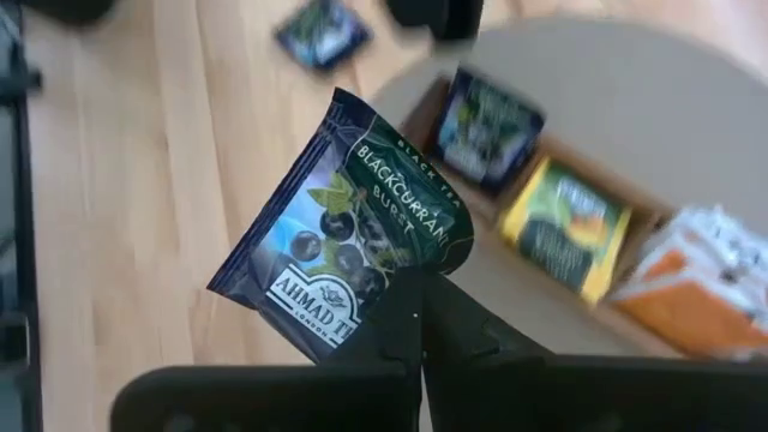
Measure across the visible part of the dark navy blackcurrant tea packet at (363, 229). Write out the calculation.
Physical size ~ 6.8 cm
Opposite edges: (289, 338), (417, 151)
Size in the image = sqrt((417 - 289)**2 + (338 - 151)**2) = 227 px
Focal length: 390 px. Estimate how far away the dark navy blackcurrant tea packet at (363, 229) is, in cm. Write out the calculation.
Distance = focal length * physical size / size in the image = 390 * 6.8 / 227 = 11.7 cm
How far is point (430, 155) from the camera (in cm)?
28.6
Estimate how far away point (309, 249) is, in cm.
11.5
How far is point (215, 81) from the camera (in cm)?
35.7
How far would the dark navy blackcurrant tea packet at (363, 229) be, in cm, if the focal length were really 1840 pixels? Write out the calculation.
Distance = focal length * physical size / size in the image = 1840 * 6.8 / 227 = 55.1 cm
